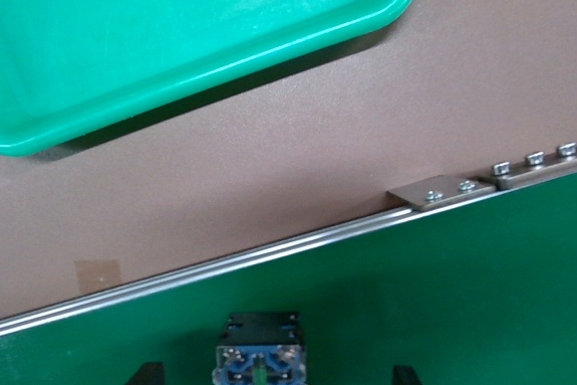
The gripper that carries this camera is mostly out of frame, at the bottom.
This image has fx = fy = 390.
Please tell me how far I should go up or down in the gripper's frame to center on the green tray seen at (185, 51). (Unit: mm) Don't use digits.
up by one hundred fifty-four millimetres
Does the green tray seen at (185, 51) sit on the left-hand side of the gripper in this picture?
yes
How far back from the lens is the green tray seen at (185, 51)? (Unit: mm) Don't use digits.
two hundred fifteen millimetres
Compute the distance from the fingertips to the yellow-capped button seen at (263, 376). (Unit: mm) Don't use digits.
nineteen millimetres
